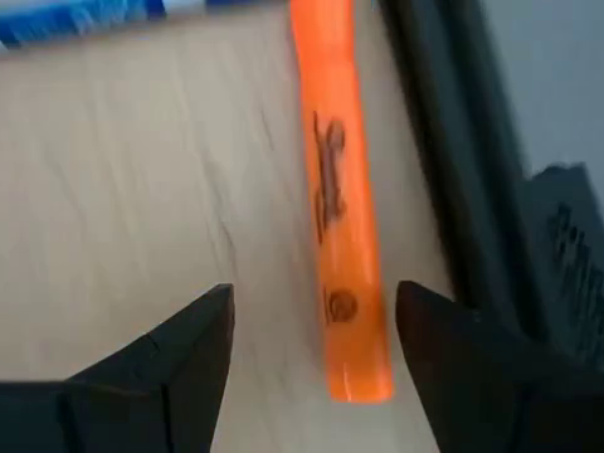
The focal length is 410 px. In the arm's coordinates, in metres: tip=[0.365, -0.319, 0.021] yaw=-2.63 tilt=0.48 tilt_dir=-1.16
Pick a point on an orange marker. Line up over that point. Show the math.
Orange marker: pixel (342, 206)
Where the gripper would land: (304, 295)
Offset right in the image ≈ 0.010 m
Offset up in the image ≈ 0.026 m
Image right, in the arm's axes = (cos(yaw), sin(yaw)) = (cos(-2.63), sin(-2.63)) = (-0.872, -0.490)
Image up, in the arm's axes = (-sin(yaw), cos(yaw)) = (0.490, -0.872)
Move = offset right × image right + offset up × image up = 0.010 × (-0.872, -0.490) + 0.026 × (0.490, -0.872) = (0.004, -0.028) m
Goal = tip + move = (0.365, -0.319) + (0.004, -0.028) = (0.369, -0.347) m
Distance to move = √(0.004² + (-0.028)²) = 0.028 m
Lined up before the move (within 0.02 m)? 0.028 ≥ 0.02, so no
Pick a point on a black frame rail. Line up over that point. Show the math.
Black frame rail: pixel (459, 189)
Where the gripper would land: (304, 295)
Offset right in the image ≈ 0.044 m
Offset up in the image ≈ 0.031 m
Image right, in the arm's axes = (cos(yaw), sin(yaw)) = (cos(-2.63), sin(-2.63)) = (-0.872, -0.490)
Image up, in the arm's axes = (-sin(yaw), cos(yaw)) = (0.490, -0.872)
Move = offset right × image right + offset up × image up = 0.044 × (-0.872, -0.490) + 0.031 × (0.490, -0.872) = (-0.023, -0.049) m
Goal = tip + move = (0.365, -0.319) + (-0.023, -0.049) = (0.342, -0.368) m
Distance to move = √((-0.023)² + (-0.049)²) = 0.054 m
Lined up before the move (within 0.02 m)? 0.054 ≥ 0.02, so no
